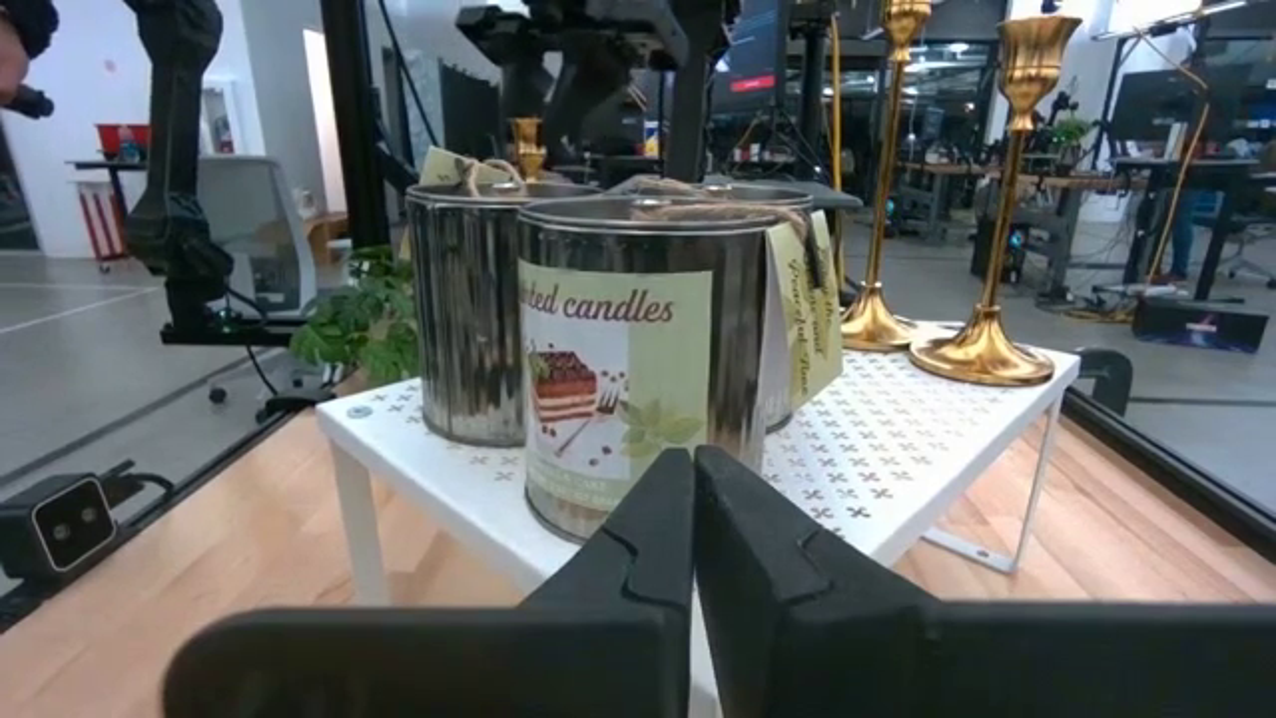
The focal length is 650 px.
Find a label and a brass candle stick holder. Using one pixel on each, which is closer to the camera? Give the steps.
Label: pixel (619, 328), depth: about 15.6 cm
Brass candle stick holder: pixel (977, 358), depth: about 31.6 cm
Comparison: 15.6 < 31.6
Answer: label
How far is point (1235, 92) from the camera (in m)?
3.388
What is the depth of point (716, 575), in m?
0.086
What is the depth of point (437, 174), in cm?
26.0
